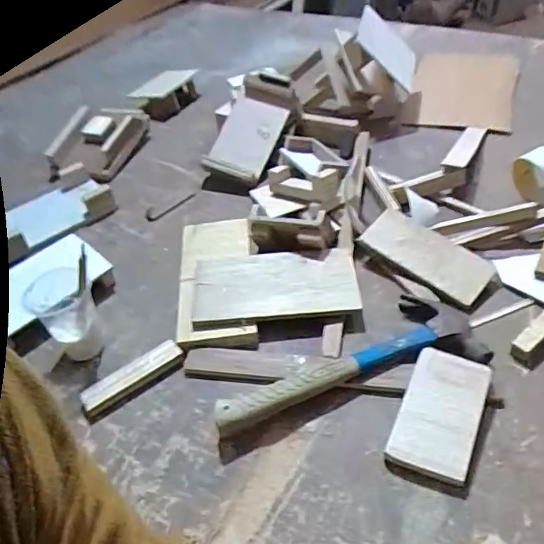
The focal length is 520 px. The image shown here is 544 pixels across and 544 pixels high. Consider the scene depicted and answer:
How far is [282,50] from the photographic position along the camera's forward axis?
1284mm

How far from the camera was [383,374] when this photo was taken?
530mm

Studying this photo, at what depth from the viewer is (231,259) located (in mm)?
661

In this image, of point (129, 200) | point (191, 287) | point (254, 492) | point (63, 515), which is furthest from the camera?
point (129, 200)

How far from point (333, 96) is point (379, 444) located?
0.69m

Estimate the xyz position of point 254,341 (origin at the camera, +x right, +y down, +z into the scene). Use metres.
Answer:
(-0.020, 0.078, 0.580)

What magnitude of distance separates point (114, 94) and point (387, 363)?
2.813ft

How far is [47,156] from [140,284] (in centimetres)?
38.4

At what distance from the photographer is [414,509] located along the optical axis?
0.44 meters

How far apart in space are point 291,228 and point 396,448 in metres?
0.29

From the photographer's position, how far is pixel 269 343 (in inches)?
22.74

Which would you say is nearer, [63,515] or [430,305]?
[63,515]

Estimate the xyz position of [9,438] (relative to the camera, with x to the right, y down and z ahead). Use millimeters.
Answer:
(-108, 69, 213)

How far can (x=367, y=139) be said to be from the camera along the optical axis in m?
0.87

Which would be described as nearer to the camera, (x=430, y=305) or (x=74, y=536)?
(x=74, y=536)

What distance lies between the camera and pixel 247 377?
0.55 metres

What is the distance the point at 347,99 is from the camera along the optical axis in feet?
3.06

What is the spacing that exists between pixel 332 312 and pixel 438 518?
232 mm

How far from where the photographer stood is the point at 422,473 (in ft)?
1.49

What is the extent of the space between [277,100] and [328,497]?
0.64 meters

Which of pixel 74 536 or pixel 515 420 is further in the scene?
pixel 515 420

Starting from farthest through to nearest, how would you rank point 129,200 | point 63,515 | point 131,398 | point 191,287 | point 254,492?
point 129,200 > point 191,287 > point 131,398 > point 254,492 > point 63,515

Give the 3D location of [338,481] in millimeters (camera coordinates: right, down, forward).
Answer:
(60, 188, 464)
